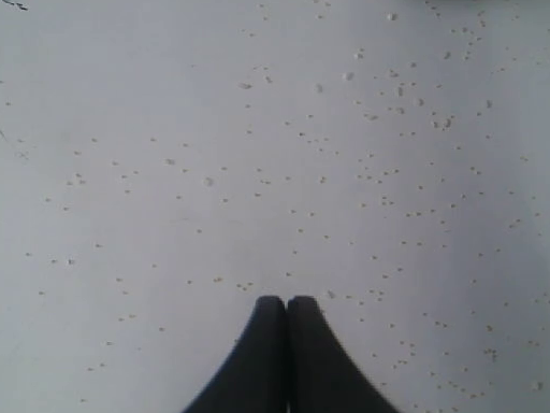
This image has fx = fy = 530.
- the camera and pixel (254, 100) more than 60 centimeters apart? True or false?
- False.
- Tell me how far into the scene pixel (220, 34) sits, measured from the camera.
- About 29.6 centimeters.
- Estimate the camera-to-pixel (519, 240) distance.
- About 31.1 centimeters.
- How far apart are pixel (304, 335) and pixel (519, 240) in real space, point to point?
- About 25.4 centimeters.
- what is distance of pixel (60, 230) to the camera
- About 27.8 centimeters.
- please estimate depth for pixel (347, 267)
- About 29.6 centimeters.
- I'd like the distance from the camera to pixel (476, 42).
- About 31.5 centimeters.
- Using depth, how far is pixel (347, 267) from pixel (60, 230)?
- About 15.5 centimeters.
